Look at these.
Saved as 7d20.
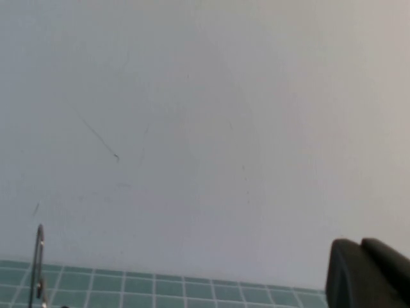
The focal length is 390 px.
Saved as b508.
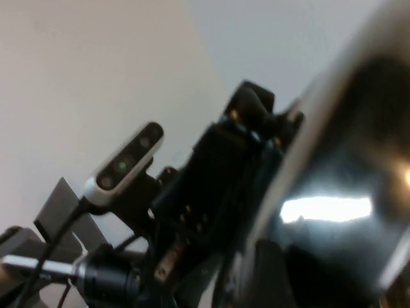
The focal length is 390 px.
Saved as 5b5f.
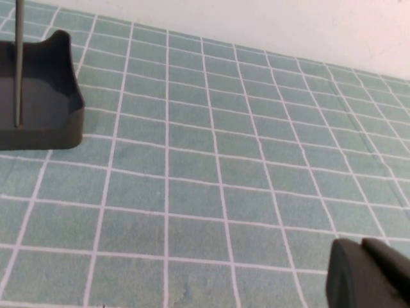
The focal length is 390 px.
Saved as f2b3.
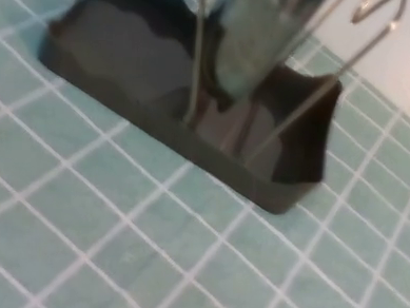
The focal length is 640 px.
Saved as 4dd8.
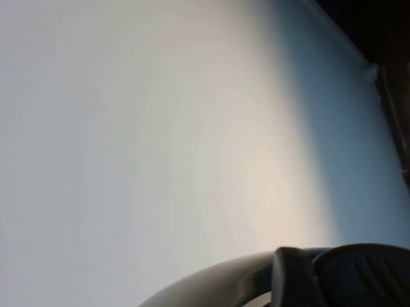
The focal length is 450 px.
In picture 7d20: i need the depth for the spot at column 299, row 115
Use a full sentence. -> The spot at column 299, row 115 sits 0.601 meters from the camera.
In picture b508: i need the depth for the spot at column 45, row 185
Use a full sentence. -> The estimated depth of the spot at column 45, row 185 from the camera is 0.964 meters.
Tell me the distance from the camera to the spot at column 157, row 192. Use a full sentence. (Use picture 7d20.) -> The spot at column 157, row 192 is at a depth of 0.612 meters.
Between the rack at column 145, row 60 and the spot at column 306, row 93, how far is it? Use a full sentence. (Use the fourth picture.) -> The distance separating the spot at column 306, row 93 and the rack at column 145, row 60 is roughly 0.130 meters.
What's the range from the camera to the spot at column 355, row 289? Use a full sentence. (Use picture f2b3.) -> The distance between the lens and the spot at column 355, row 289 is 0.421 meters.
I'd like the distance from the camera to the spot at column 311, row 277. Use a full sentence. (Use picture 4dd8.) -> The camera is separated from the spot at column 311, row 277 by 0.093 meters.
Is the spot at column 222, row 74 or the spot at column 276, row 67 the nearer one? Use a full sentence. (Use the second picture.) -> Of the spot at column 222, row 74 and the spot at column 276, row 67, the camera is closer to the spot at column 276, row 67.
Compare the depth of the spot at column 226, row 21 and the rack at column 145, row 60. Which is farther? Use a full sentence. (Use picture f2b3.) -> In terms of distance to the camera, between the spot at column 226, row 21 and the rack at column 145, row 60 the larger belongs to the rack at column 145, row 60.
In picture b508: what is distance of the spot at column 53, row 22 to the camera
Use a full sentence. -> In camera coordinates, the spot at column 53, row 22 has a depth of 0.940 meters.
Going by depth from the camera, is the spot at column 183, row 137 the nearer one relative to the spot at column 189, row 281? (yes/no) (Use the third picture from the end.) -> no
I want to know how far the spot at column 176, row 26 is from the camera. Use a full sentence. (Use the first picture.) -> Measured from the camera, the spot at column 176, row 26 is 0.543 meters away.
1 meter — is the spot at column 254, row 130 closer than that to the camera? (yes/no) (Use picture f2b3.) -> yes
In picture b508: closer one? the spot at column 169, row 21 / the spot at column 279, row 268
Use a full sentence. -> Checking the spot at column 169, row 21 against the spot at column 279, row 268, the one with less depth is the spot at column 279, row 268.
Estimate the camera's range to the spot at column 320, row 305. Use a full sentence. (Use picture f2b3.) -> The depth of the spot at column 320, row 305 is 0.396 meters.
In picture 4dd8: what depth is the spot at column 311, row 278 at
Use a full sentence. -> The range from the camera to the spot at column 311, row 278 is 0.093 meters.
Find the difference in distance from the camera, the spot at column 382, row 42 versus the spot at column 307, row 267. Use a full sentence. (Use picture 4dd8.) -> Taking the spot at column 307, row 267 as the reference, the spot at column 382, row 42 is farther away by 1.469 meters.
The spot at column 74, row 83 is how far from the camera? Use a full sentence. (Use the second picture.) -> The z-distance from the camera to the spot at column 74, row 83 is 0.971 meters.
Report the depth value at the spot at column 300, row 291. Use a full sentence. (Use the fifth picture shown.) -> In camera coordinates, the spot at column 300, row 291 has a depth of 0.088 meters.
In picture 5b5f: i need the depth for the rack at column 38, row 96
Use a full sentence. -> The camera sees the rack at column 38, row 96 at a depth of 0.365 meters.
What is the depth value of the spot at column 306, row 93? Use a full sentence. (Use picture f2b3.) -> The spot at column 306, row 93 appears at a camera distance of 0.509 meters.
